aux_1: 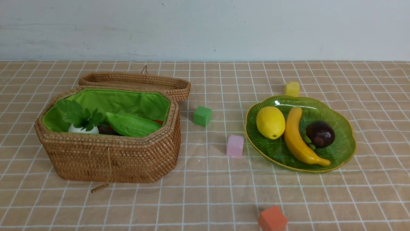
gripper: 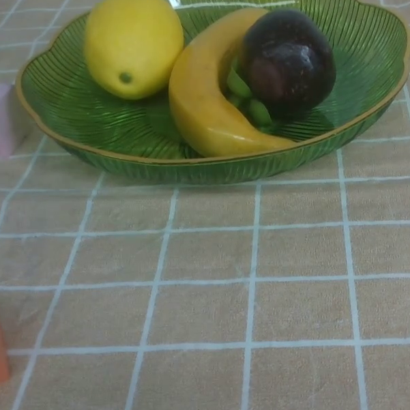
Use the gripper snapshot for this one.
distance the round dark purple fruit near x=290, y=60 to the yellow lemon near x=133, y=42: 10.4 centimeters
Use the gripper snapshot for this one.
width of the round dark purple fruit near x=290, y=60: 5.3 centimeters
